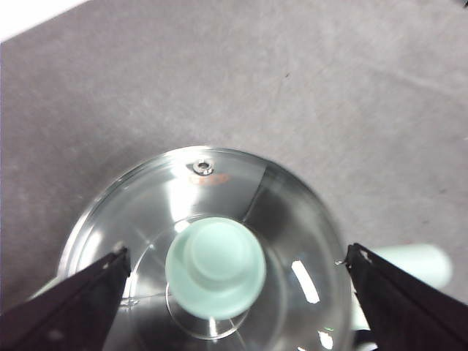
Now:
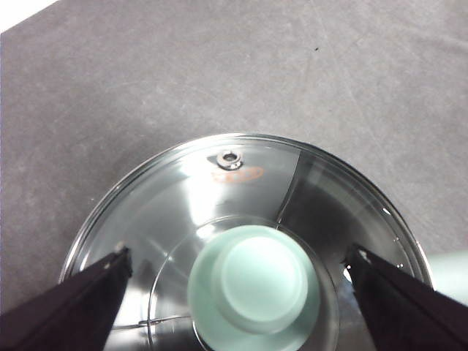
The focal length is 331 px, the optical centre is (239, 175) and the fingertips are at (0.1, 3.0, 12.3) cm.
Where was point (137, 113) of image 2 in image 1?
[125, 123]
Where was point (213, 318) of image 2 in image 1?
[186, 282]
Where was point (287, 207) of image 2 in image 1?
[252, 210]
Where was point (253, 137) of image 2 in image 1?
[223, 151]
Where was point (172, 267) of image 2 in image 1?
[151, 255]
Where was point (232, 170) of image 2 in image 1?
[205, 175]
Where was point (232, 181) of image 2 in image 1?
[205, 185]
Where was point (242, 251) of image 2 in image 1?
[207, 232]
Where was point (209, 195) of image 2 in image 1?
[186, 195]
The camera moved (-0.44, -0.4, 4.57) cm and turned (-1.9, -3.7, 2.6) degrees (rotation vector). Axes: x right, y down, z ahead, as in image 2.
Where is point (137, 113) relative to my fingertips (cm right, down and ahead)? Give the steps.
Same point in image 1: (125, 123)
Lens distortion: small
Without the rotation = (125, 123) rotated by (1.9, 3.7, -2.6) degrees = (145, 118)
Shift in x = 145 - 137 = 8 px, too small to triangulate
Estimated depth ≈ 34.8 cm
Right of the camera = (x - centre x) × depth / focal length = (137 - 239) × 34.8 / 331 = -10.7 cm
Down from the camera = (y - centre y) × depth / focal length = (113 - 175) × 34.8 / 331 = -6.5 cm
Offset = (right, down, depth) - fingertips = (-10.7, -6.5, 34.8) - (0.1, 3.0, 12.3) = (-10.8, -9.5, 22.5) cm
Between the fingers? no
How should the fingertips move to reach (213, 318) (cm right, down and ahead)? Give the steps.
Same point in image 1: (186, 282)
Lens distortion: small
Without the rotation = (186, 282) rotated by (1.9, 3.7, -2.6) degrees = (213, 271)
Shift in y = 271 - 318 = -47 px
Pixels from centre = 271 - 175 = 96 px
Depth = (focal length × move down - pixels from centre × move ahead) / shift = (331 × (-0.4) - 96 × 4.57) / (-47) = (-132.4 - 438.72) / (-47) = -571.12 / (-47) = 12.2 cm
Right of the camera = (x - centre x) × depth / focal length = (213 - 239) × 12.2 / 331 = -1.0 cm
Down from the camera = (y - centre y) × depth / focal length = (318 - 175) × 12.2 / 331 = 5.3 cm
Offset = (right, down, depth) - fingertips = (-1.0, 5.3, 12.2) - (0.1, 3.0, 12.3) = (-1.1, 2.3, -0.1) cm
Between the fingers? no
